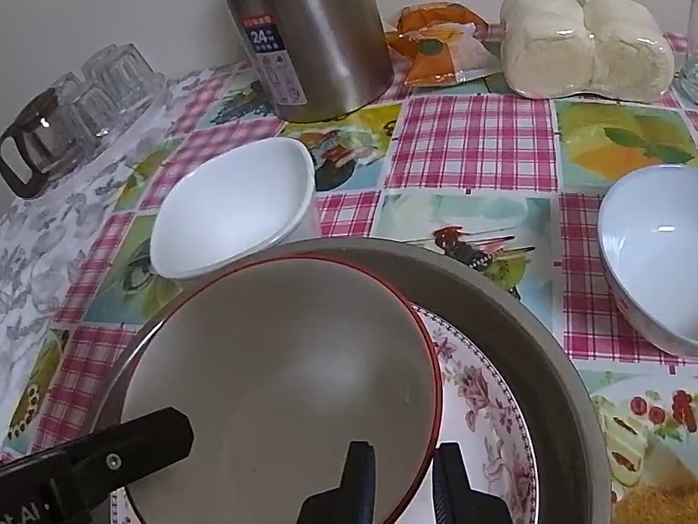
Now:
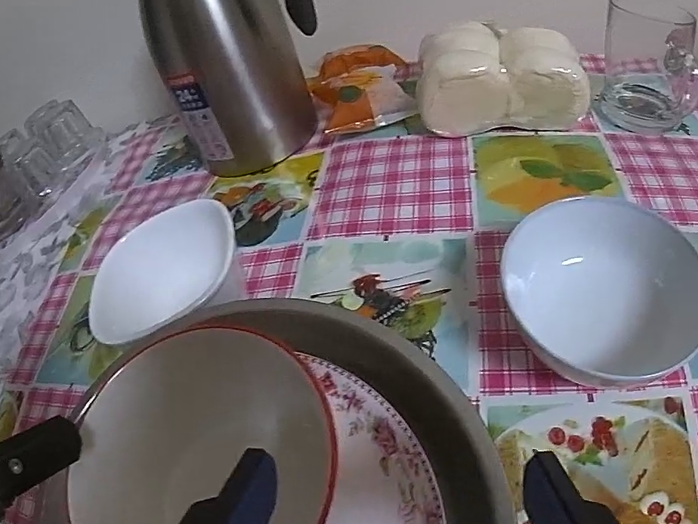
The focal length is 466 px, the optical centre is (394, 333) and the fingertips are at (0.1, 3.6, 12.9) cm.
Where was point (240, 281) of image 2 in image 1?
[315, 223]
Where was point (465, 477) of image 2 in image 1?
[557, 439]
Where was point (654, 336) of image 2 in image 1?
out of view
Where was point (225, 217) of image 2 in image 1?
[304, 155]
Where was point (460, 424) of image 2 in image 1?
[558, 381]
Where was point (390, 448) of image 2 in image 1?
[479, 401]
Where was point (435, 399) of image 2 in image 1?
[533, 354]
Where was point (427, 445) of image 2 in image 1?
[524, 402]
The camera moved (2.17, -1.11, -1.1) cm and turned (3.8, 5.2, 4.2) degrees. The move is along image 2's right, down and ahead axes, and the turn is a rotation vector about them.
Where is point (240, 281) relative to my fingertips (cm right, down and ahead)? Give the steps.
Match in image 1: (315, 223)
Lens distortion: too large to triangulate
Estimated depth ≈ 27.9 cm
Right of the camera ≈ -9.7 cm
Down from the camera ≈ -3.2 cm
Offset = (right, down, depth) - fingertips = (-9.7, -3.2, 27.9) - (0.1, 3.6, 12.9) = (-9.8, -6.8, 15.0) cm
Would closing now pinch that exact spot? no
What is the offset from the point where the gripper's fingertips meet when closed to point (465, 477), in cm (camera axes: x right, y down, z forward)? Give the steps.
Match in image 1: (557, 439)
Lens distortion: too large to triangulate
Estimated depth ≈ 17.2 cm
Right of the camera ≈ 2.7 cm
Down from the camera ≈ 5.5 cm
Offset = (right, down, depth) - fingertips = (2.7, 5.5, 17.2) - (0.1, 3.6, 12.9) = (2.6, 1.9, 4.3) cm
Would closing now pinch that exact spot? no
